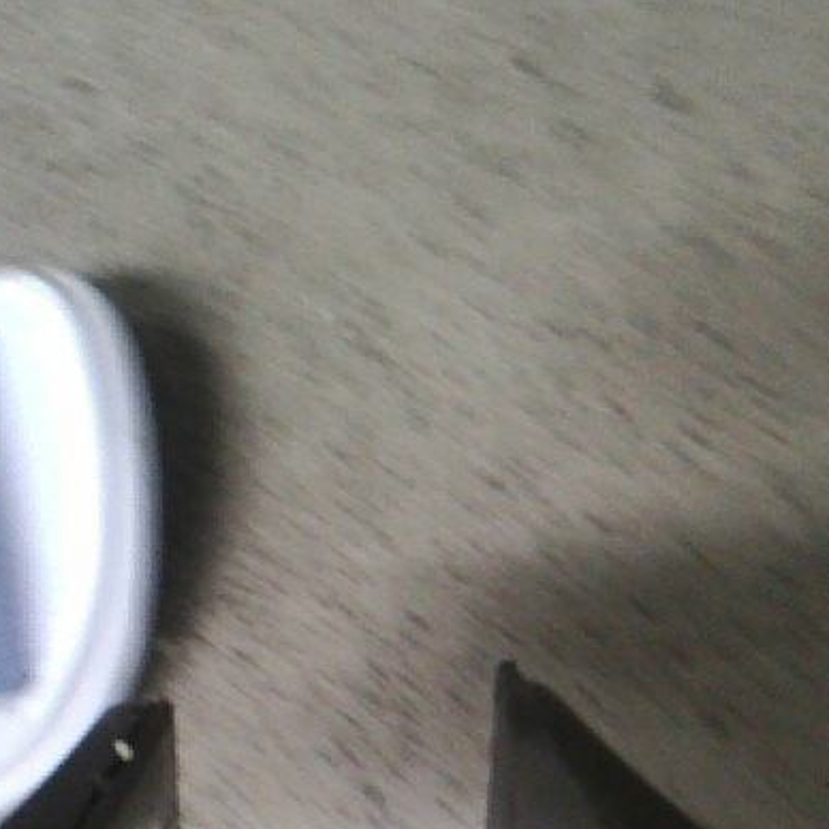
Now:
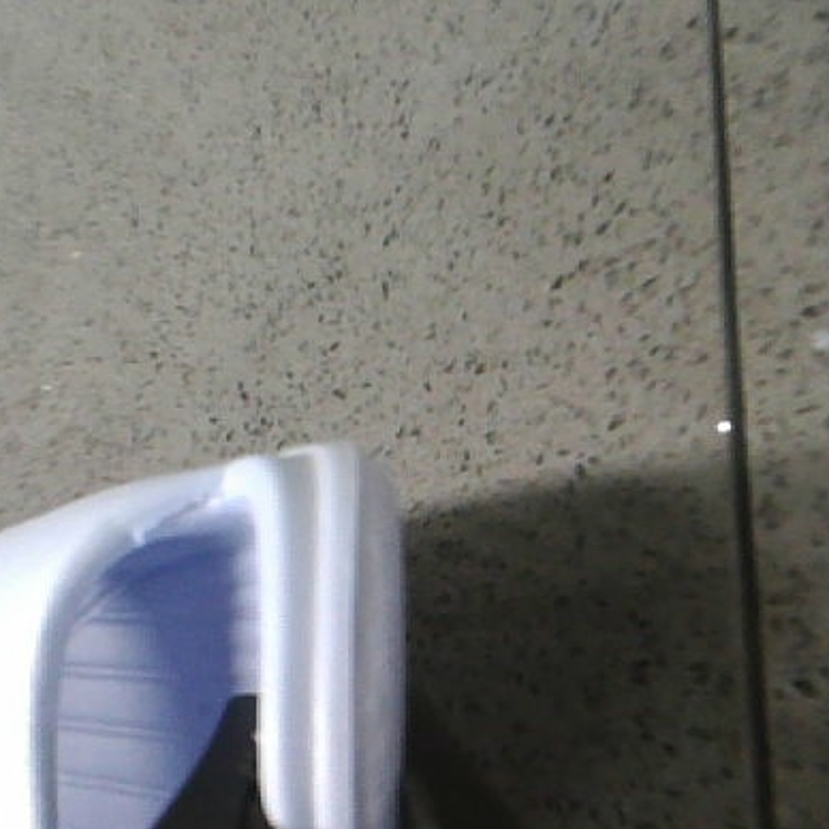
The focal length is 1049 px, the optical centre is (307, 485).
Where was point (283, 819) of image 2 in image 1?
moved
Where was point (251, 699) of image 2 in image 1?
moved
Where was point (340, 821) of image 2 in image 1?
moved
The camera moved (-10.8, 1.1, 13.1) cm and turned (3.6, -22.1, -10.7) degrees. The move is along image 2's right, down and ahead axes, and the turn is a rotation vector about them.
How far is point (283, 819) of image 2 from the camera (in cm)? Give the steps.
Same point in image 1: it moved, so can't triangulate
Depth: about 8.7 cm
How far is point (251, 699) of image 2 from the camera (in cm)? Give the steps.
Same point in image 1: it moved, so can't triangulate
Depth: about 10.9 cm
